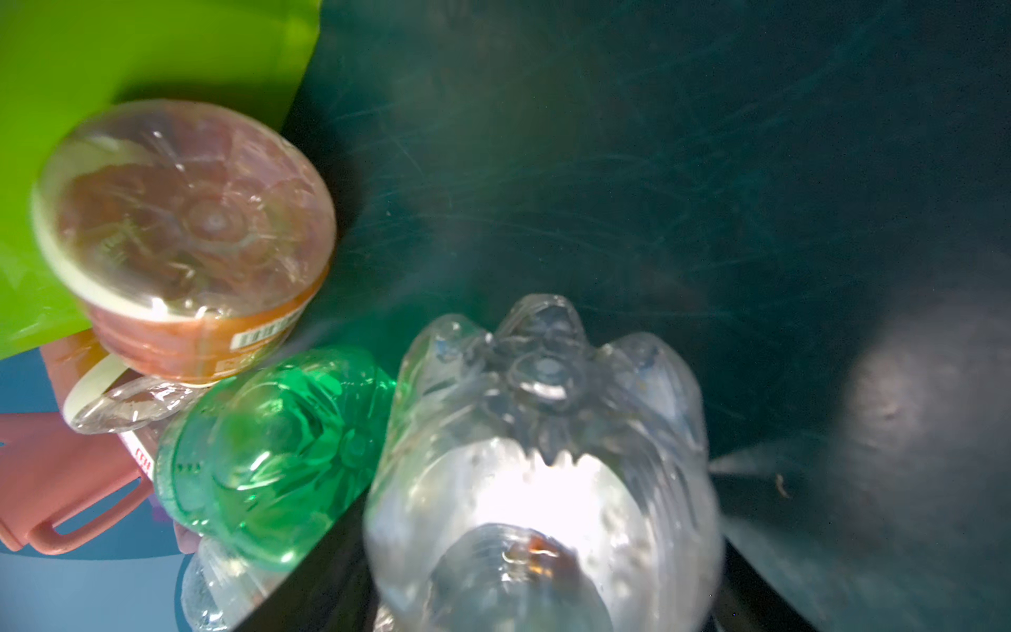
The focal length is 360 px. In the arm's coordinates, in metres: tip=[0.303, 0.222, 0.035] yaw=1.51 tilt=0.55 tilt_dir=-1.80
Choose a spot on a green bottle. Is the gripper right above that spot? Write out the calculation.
Green bottle: pixel (274, 460)
Where the gripper would land: (540, 436)
Gap right in the image ≈ -0.057 m
Gap up in the image ≈ 0.005 m (measured in the arm's xy plane; from this camera angle, the point appears below the landing spot)
Image right, in the arm's axes = (cos(yaw), sin(yaw)) = (cos(1.51), sin(1.51)) = (0.061, 0.998)
Image up, in the arm's axes = (-sin(yaw), cos(yaw)) = (-0.998, 0.061)
Move = gap right × image right + gap up × image up = -0.057 × (0.061, 0.998) + 0.005 × (-0.998, 0.061) = (-0.008, -0.057) m
New position = tip + move = (0.303, 0.222) + (-0.008, -0.057) = (0.295, 0.165) m
Distance to move = √((-0.008)² + (-0.057)²) = 0.058 m
Lined up (within 0.02 m)? 0.058 ≥ 0.02, so no
